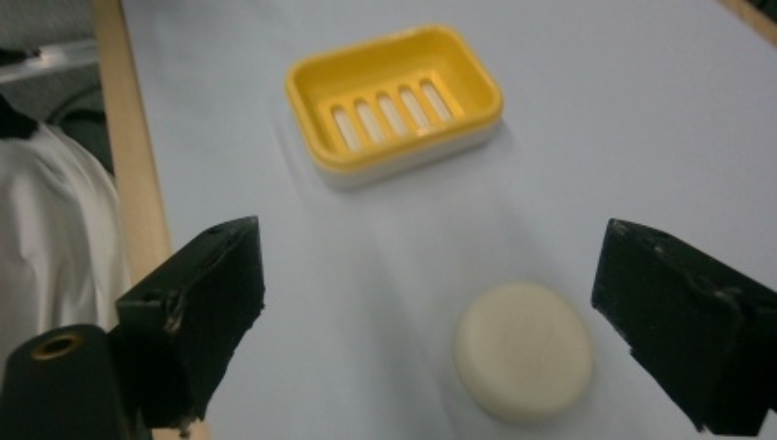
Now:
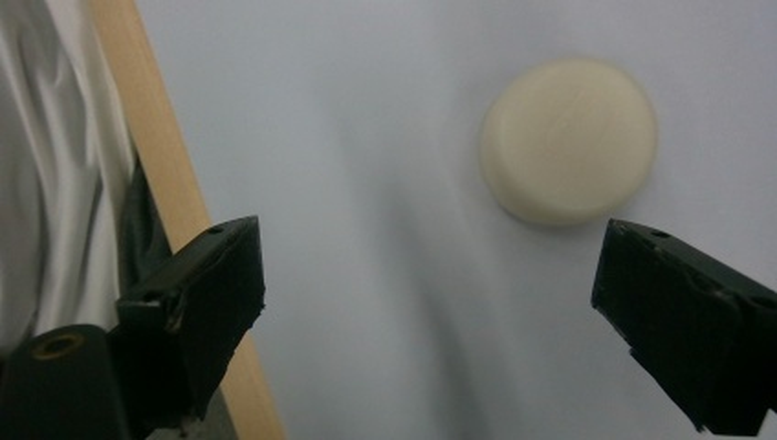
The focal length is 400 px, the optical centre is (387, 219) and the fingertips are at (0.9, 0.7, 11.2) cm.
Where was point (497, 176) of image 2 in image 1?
[472, 378]
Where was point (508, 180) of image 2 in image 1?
[481, 382]
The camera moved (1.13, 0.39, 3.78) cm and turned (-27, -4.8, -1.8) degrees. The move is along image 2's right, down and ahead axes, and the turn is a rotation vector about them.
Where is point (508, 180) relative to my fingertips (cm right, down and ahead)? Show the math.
Match in image 1: (481, 382)
Lens distortion: small, but the parallax is too slight for a reliable depth
Depth by eye ~ 15.3 cm
Right of the camera = (x - centre x) * depth / focal length = (508 - 387) * 15.3 / 400 = 4.6 cm
Down from the camera = (y - centre y) * depth / focal length = (180 - 219) * 15.3 / 400 = -1.5 cm
From the fingertips = (right, down, depth) - fingertips = (4.6, -1.5, 15.3) - (0.9, 0.7, 11.2) = (3.7, -2.2, 4.1) cm
Would the fingertips close on that exact spot? no
